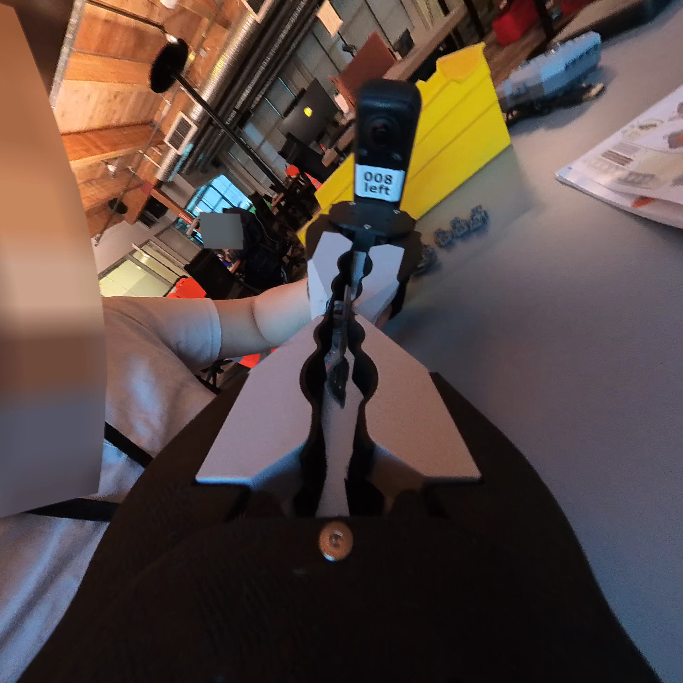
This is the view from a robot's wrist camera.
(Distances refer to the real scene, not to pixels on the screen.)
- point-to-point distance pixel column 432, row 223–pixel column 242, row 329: 32.4 centimetres
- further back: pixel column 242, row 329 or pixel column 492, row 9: pixel column 492, row 9
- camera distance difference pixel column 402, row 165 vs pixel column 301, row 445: 15.2 centimetres
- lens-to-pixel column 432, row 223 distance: 36.5 centimetres
